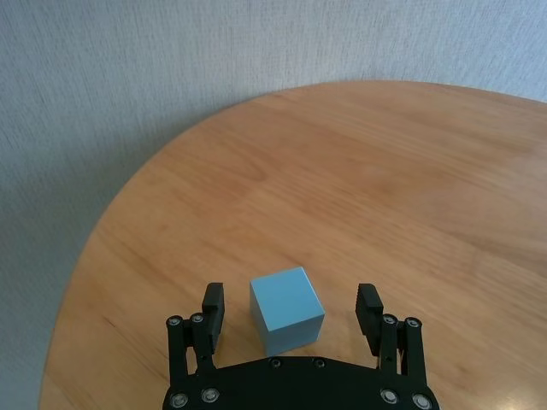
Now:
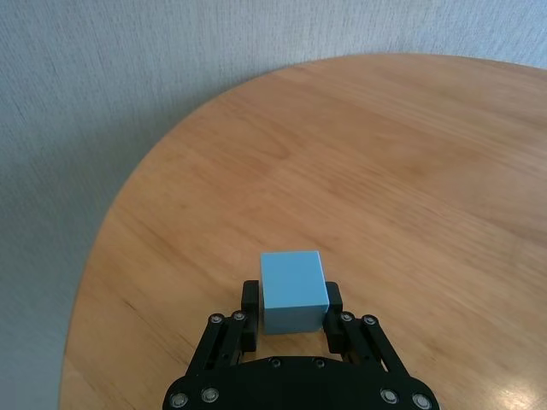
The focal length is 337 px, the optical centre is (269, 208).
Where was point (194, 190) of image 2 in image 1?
[174, 211]
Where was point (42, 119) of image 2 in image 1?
[30, 147]
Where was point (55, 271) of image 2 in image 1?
[41, 296]
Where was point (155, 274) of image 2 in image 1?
[134, 292]
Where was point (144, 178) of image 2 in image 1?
[126, 202]
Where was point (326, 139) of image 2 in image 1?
[301, 162]
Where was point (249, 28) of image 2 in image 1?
[229, 60]
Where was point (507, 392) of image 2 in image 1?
[464, 393]
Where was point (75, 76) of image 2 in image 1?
[63, 106]
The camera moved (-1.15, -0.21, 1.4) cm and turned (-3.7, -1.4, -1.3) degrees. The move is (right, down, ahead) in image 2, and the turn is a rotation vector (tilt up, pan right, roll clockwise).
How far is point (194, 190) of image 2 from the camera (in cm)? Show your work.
Same point in image 1: (174, 211)
Lens distortion: small
Without the rotation = (174, 211) rotated by (3.7, 1.4, 1.3) degrees = (183, 187)
Disparity in x = 183 - 194 = -11 px
Pixels from centre = 183 - 269 = -86 px
Depth = (focal length · move right - pixels from centre · move ahead) / disparity = (337 · (-1.15) - (-86) · 1.4) / (-11) = (-387.55 - (-120.4)) / (-11) = -267.15 / (-11) = 24.3 cm
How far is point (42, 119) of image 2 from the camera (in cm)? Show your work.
Same point in image 1: (30, 147)
Lens distortion: small
Without the rotation = (30, 147) rotated by (3.7, 1.4, 1.3) degrees = (41, 120)
Disparity in x = 41 - 42 = -1 px, too small to triangulate
Depth by eye ≈ 32.4 cm
